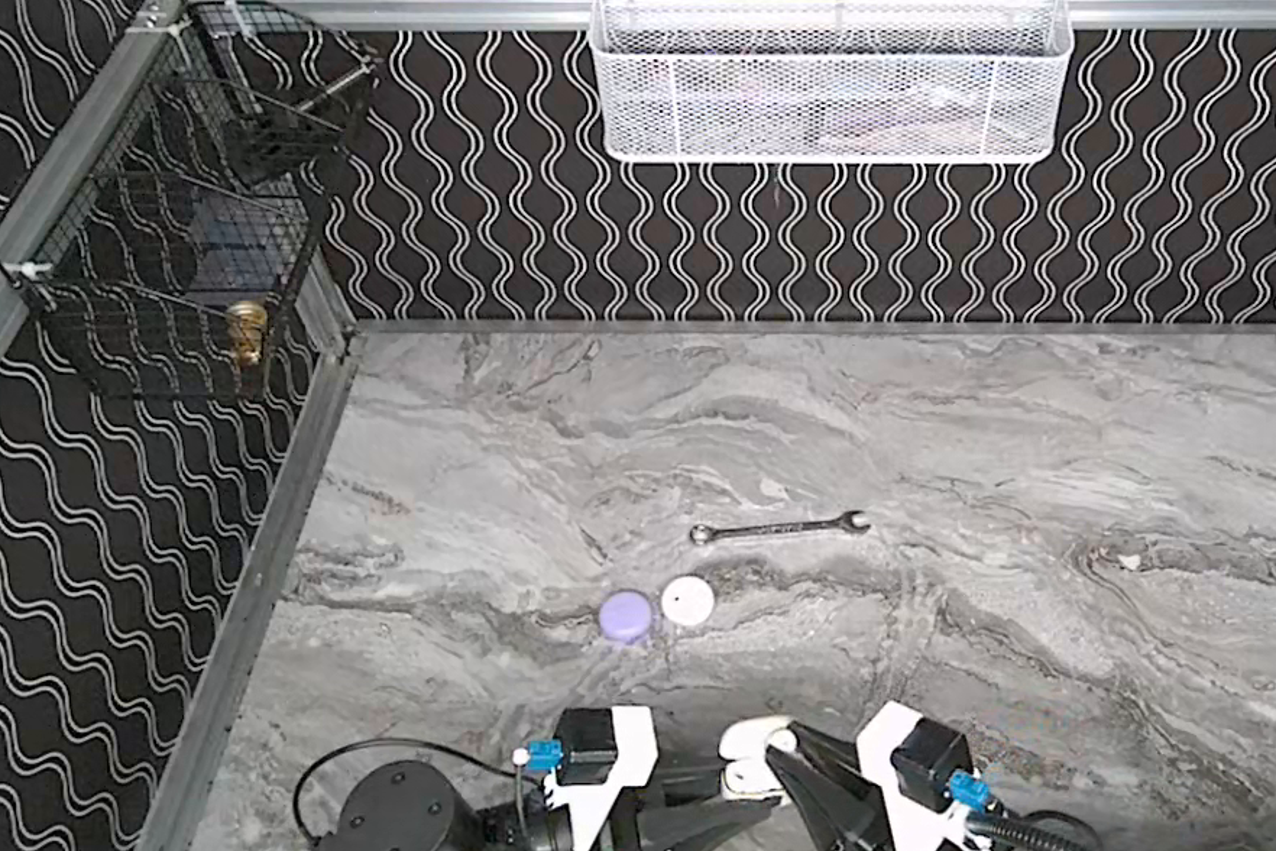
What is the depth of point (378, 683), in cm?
96.2
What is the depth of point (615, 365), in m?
1.194
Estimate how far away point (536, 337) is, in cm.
122.0
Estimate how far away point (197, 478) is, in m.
1.002
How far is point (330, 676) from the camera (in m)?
0.967
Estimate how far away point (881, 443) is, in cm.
113.4
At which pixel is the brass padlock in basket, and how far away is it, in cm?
(246, 319), 83.3 cm
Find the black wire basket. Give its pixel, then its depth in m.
(177, 258), 0.949 m
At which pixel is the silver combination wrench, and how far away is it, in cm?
(852, 521), 106.3 cm
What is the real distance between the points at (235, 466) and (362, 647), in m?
0.244
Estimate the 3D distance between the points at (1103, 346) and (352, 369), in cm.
83.8
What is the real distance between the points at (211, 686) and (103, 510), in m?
0.234
